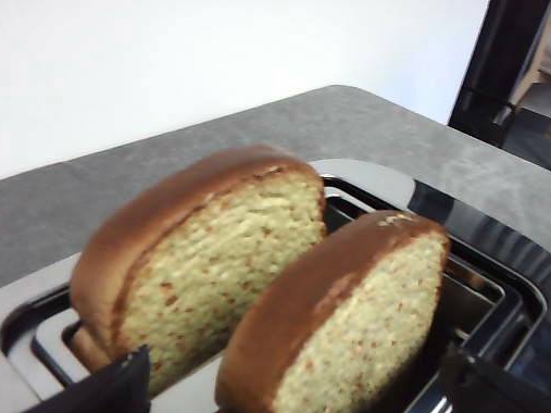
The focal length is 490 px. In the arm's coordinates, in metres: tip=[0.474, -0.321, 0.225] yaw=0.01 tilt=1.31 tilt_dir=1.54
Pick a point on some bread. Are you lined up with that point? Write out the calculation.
Bread: pixel (327, 348)
Going straight down, the gripper lands at: (297, 361)
Gap right in the image ≈ 0.007 m
Gap up in the image ≈ -0.003 m
Image right, in the arm's axes = (cos(yaw), sin(yaw)) = (cos(0.01), sin(0.01)) = (1.000, 0.010)
Image up, in the arm's axes = (-sin(yaw), cos(yaw)) = (-0.010, 1.000)
Move = gap right × image right + gap up × image up = 0.007 × (1.000, 0.010) + (-0.003) × (-0.010, 1.000) = (0.007, -0.003) m
Goal = tip + move = (0.474, -0.321) + (0.007, -0.003) = (0.481, -0.324) m
Length of the move = √(0.007² + (-0.003)²) = 0.008 m
Lined up (within 0.02 m)? 0.008 < 0.02, so yes
